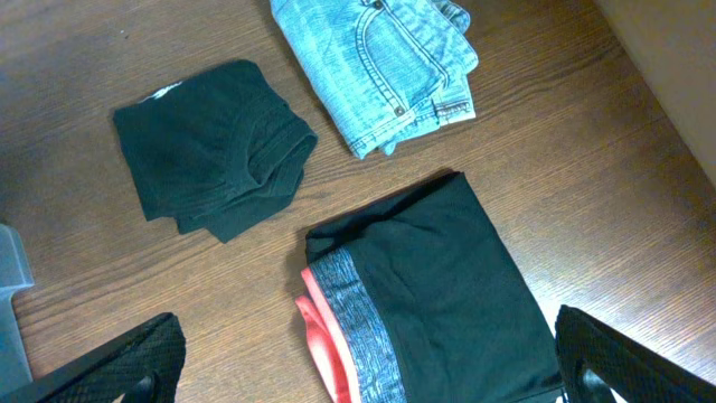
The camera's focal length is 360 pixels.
| width of the black garment at <217, 141> in scene | 6.6 inches |
| the black cloth at <441, 278> distance from the black garment at <217, 141> | 9.6 inches |
